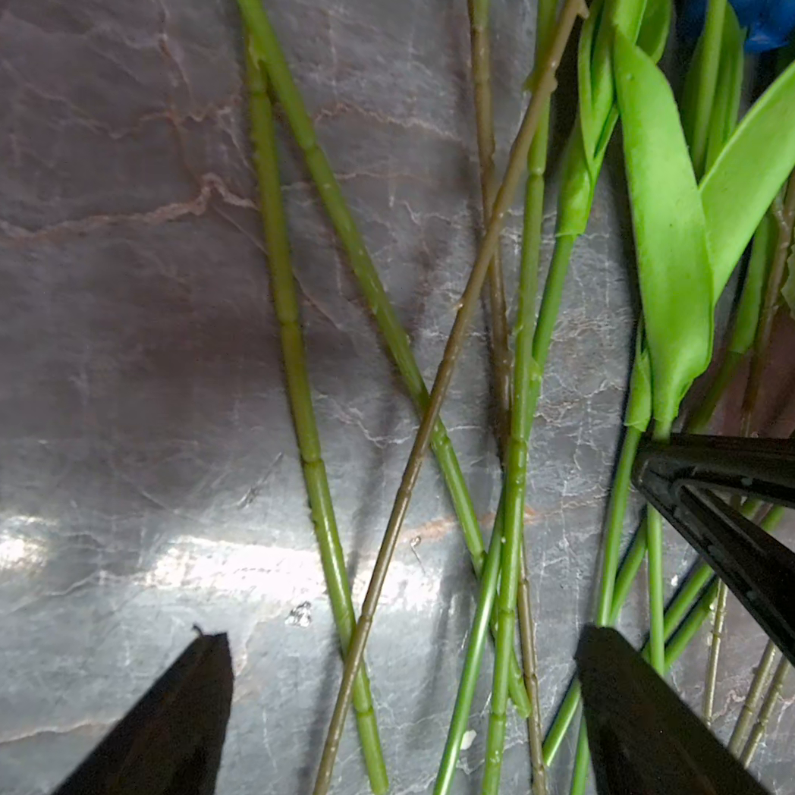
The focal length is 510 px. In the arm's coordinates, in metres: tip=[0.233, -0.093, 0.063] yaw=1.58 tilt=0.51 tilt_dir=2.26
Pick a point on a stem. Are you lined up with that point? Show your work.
Stem: at (384, 557)
Going straight down, the gripper lands at: (332, 535)
Offset right in the image ~ 0.013 m
Offset up in the image ~ -0.006 m
Image right, in the arm's axes = (cos(yaw), sin(yaw)) = (cos(1.58), sin(1.58)) = (-0.009, 1.000)
Image up, in the arm's axes = (-sin(yaw), cos(yaw)) = (-1.000, -0.009)
Move = offset right * image right + offset up * image up = 0.013 * (-0.009, 1.000) + (-0.006) * (-1.000, -0.009) = (0.006, 0.013) m
New position = tip + move = (0.233, -0.093) + (0.006, 0.013) = (0.239, -0.080) m
Distance to move = sqrt(0.006**2 + 0.013**2) = 0.014 m
Lined up (within 0.02 m)? 0.014 < 0.02, so yes
